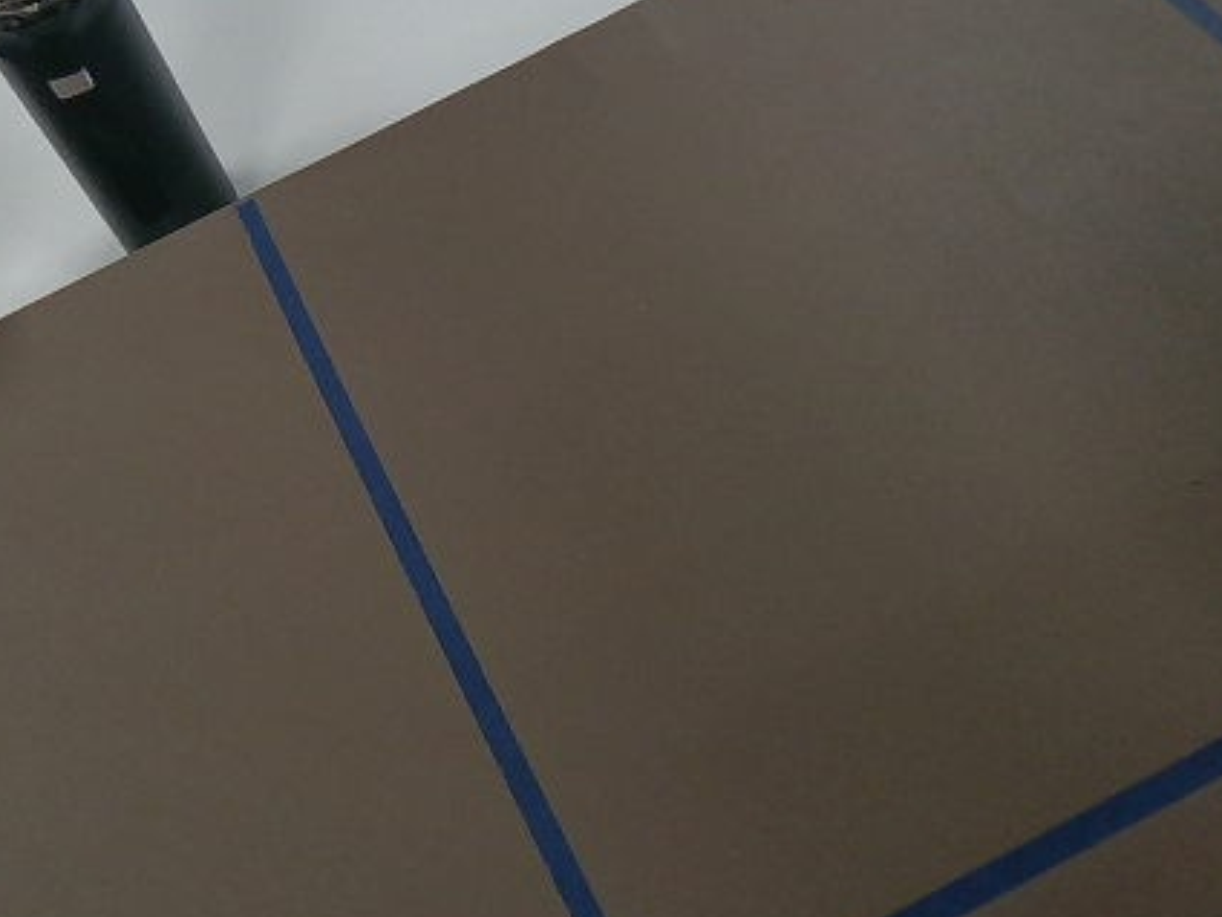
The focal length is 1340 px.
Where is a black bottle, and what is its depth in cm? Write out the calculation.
Position in the image: (61, 30)
Edges: (17, 93), (140, 23)
Apparent size = √((140 − 17)² + (93 − 23)²) = 142 px
Real size ≈ 6.5 cm
Depth = focal length × real size ÷ apparent size = 1340 × 6.5 ÷ 142 = 61.3 cm
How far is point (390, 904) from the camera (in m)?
0.460
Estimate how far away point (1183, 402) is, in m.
0.486
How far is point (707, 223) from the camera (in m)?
0.569
